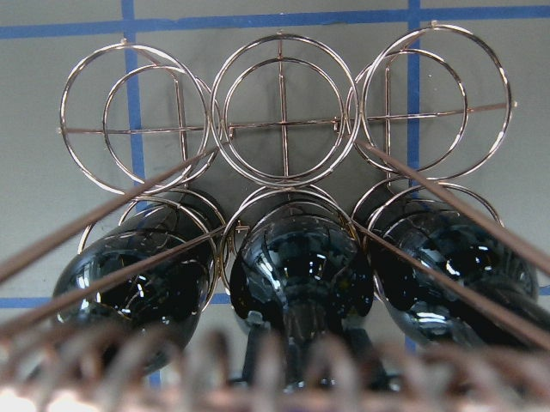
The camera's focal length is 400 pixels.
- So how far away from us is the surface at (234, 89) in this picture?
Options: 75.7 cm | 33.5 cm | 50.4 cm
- 33.5 cm
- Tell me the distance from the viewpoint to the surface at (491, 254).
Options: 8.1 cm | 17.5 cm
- 17.5 cm
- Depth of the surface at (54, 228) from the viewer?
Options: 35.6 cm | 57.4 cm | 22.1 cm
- 35.6 cm
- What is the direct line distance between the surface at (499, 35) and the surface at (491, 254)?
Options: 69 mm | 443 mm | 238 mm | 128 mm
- 238 mm
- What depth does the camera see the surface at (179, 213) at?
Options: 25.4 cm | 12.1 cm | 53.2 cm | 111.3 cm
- 25.4 cm
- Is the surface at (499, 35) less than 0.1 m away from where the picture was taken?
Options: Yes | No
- No
